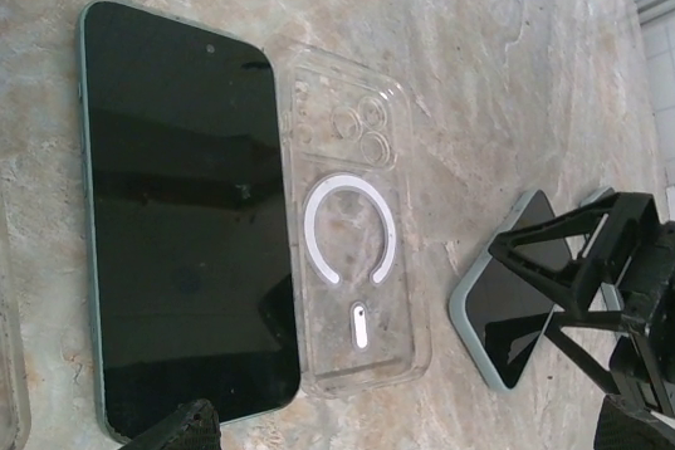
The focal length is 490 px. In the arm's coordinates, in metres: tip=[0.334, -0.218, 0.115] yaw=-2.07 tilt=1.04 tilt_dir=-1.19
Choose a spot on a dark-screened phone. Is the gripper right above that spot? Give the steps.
Dark-screened phone: pixel (189, 215)
Spot straight below the gripper: (174, 406)
Offset right in the image ≈ -0.005 m (measured parallel to the ground, though from here the point appears right of the landing spot)
Offset up in the image ≈ 0.064 m
Image right, in the arm's axes = (cos(yaw), sin(yaw)) = (cos(-2.07), sin(-2.07)) = (-0.479, -0.878)
Image up, in the arm's axes = (-sin(yaw), cos(yaw)) = (0.878, -0.479)
Move = offset right · image right + offset up · image up = -0.005 · (-0.479, -0.878) + 0.064 · (0.878, -0.479) = (0.059, -0.026) m
Target = tip + move = (0.334, -0.218) + (0.059, -0.026) = (0.393, -0.244) m
Length of the move = √(0.059² + (-0.026)²) = 0.064 m
Lined up (within 0.02 m)? 0.064 ≥ 0.02, so no
